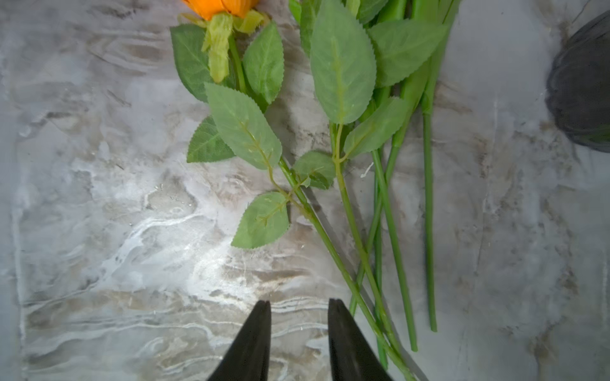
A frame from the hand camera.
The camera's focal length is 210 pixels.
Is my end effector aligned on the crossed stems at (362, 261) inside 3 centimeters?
nope
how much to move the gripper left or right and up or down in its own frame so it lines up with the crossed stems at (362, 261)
4.7 centimeters to the right, 3.2 centimeters down
